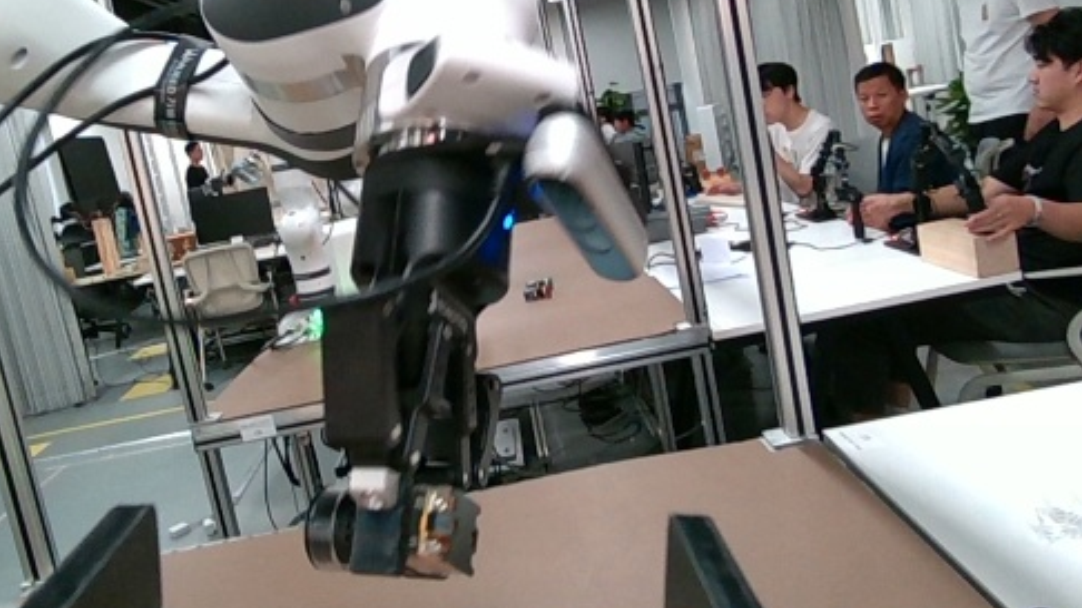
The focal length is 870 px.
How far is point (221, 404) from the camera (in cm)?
203.9
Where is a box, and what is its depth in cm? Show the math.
Pixel: (945, 241)
Edge pixels: (918, 233), (1018, 263)
Apparent span = √((1018 − 918)² + (263 − 233)²) = 104 px
Actual span ≈ 25.2 cm
Depth = focal length × actual span / apparent span = 870 × 25.2 / 104 = 210.8 cm
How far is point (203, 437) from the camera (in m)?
1.91
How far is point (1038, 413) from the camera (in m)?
1.21
